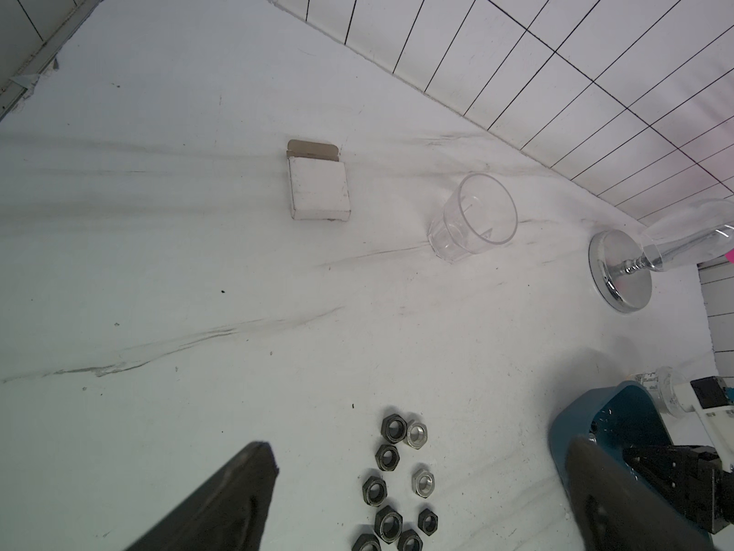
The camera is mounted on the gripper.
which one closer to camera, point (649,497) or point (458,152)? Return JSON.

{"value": "point (649,497)"}

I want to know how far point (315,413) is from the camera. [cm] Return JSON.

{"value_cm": 30.7}

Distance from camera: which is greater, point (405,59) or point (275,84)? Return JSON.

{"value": "point (405,59)"}

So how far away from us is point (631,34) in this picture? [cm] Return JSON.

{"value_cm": 35.5}

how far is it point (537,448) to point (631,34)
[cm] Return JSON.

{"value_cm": 51.4}

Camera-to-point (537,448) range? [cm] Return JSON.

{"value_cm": 37.4}

